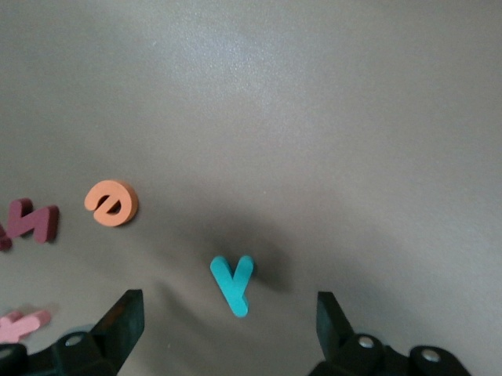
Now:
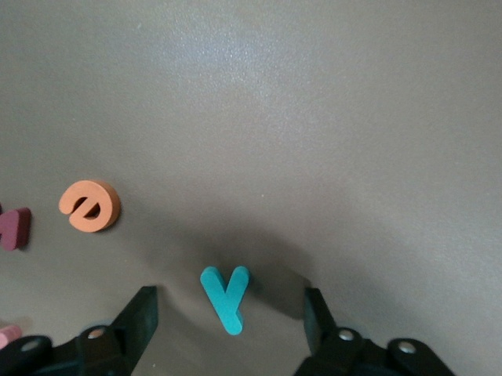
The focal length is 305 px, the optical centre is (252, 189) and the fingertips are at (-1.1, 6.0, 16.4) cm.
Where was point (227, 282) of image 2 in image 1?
[234, 270]
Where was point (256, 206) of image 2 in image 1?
[259, 202]
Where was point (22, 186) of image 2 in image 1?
[51, 185]
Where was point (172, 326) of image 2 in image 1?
[185, 309]
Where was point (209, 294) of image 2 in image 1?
[217, 280]
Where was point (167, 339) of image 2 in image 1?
[180, 321]
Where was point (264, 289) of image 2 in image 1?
[268, 275]
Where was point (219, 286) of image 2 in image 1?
[226, 273]
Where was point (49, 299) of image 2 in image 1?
[75, 287]
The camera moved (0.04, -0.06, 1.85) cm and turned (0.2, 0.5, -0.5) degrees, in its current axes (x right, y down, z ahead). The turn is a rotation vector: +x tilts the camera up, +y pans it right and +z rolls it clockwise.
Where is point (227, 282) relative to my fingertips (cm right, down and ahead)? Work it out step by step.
Same point in image 1: (234, 270)
Lens distortion: small
Corrected for the turn = (234, 270) rotated by (-0.2, -0.5, 0.5) degrees = (231, 271)
Disparity in y = 271 - 282 = -11 px
Pixels from centre = 271 - 189 = 82 px
Depth = (focal length * move down - pixels from centre * move ahead) / disparity = (305 * (-0.06) - 82 * 1.85) / (-11) = (-18.3 - 151.7) / (-11) = -170 / (-11) = 15.5 cm
Right of the camera = (x - centre x) * depth / focal length = (227 - 252) * 15.5 / 305 = -1.3 cm
Down from the camera = (y - centre y) * depth / focal length = (282 - 189) * 15.5 / 305 = 4.7 cm
Offset = (right, down, depth) - fingertips = (-1.3, 4.7, 15.5) - (-1.1, 6.0, 16.4) = (-0.2, -1.3, -0.9) cm
Between the fingers? maybe
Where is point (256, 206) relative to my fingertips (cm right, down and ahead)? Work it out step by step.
Same point in image 1: (259, 202)
Lens distortion: small
Corrected for the turn = (259, 202) rotated by (-0.2, -0.5, 0.5) degrees = (256, 203)
Disparity in y = 203 - 206 = -3 px, too small to triangulate
Depth by eye: about 14.9 cm
Right of the camera = (x - centre x) * depth / focal length = (256 - 252) * 14.9 / 305 = 0.2 cm
Down from the camera = (y - centre y) * depth / focal length = (206 - 189) * 14.9 / 305 = 0.8 cm
Offset = (right, down, depth) - fingertips = (0.2, 0.8, 14.9) - (-1.1, 6.0, 16.4) = (1.3, -5.2, -1.5) cm
Between the fingers? no
